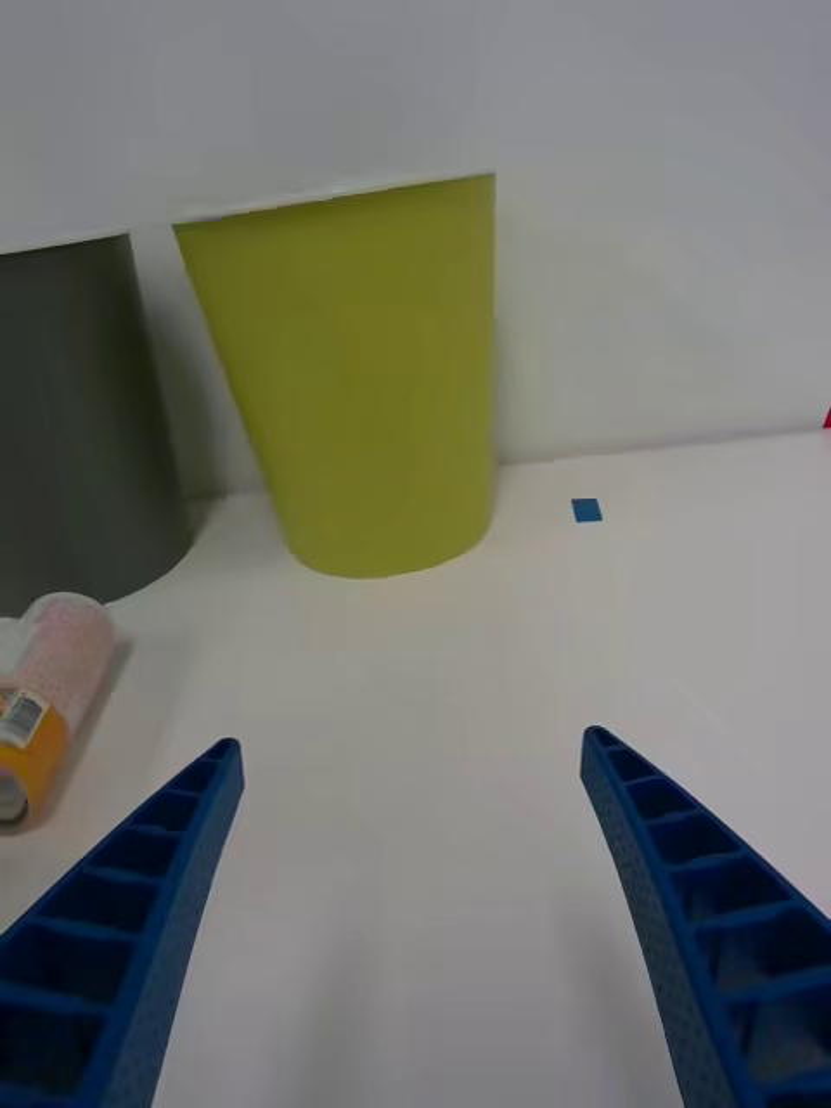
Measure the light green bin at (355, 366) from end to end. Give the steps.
Physical size ≈ 22.5 cm
Edge pixels: (333, 199), (395, 573)
Size in pixels = √((395 − 333)² + (573 − 199)²) = 379 px
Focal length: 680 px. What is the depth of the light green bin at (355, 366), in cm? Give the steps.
Depth = focal length × physical size ÷ size in pixels = 680 × 22.5 ÷ 379 = 40.4 cm
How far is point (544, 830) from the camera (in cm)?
26.9
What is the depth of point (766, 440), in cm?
56.7
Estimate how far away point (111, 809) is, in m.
0.309
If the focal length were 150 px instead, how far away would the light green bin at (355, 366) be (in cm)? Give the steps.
Depth = focal length × physical size ÷ size in pixels = 150 × 22.5 ÷ 379 = 8.9 cm
